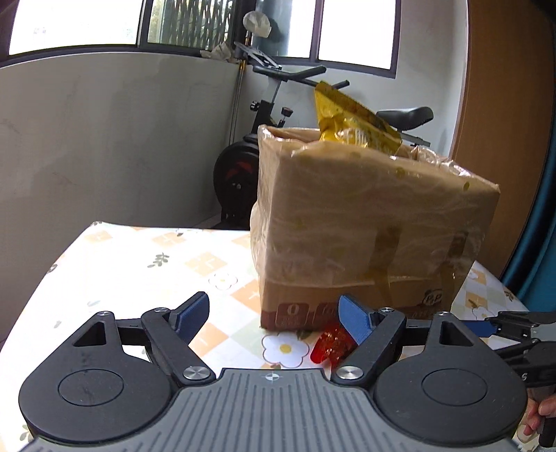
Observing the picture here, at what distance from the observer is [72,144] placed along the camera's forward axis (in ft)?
2.347

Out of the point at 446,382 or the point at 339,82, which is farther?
the point at 339,82

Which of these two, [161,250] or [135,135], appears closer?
[161,250]

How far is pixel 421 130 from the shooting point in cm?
103.5

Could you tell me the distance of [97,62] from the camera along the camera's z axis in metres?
0.656

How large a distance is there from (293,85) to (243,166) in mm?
553

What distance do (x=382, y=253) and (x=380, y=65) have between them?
1.382 m

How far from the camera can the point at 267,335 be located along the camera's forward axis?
0.303m

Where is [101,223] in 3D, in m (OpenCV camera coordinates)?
(-0.392, -0.023, 0.494)

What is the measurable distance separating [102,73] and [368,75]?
1210 mm

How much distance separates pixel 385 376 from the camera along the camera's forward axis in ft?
0.182

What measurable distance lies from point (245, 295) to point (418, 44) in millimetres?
1362

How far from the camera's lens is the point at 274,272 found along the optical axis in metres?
0.257

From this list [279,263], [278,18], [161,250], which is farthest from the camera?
[278,18]

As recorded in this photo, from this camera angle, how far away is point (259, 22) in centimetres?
120.9

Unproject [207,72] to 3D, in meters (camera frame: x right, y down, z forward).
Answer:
(-0.363, -0.864, 1.175)

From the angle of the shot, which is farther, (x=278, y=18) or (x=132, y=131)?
(x=278, y=18)

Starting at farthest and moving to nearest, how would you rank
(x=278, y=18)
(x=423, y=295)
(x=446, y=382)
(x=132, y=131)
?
(x=278, y=18) > (x=132, y=131) > (x=423, y=295) > (x=446, y=382)

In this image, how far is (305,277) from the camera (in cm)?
26.0

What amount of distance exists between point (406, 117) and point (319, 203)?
0.833m

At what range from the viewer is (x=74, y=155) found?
740 mm

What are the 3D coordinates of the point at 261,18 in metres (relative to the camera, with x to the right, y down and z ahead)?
(-0.080, -1.337, 1.212)
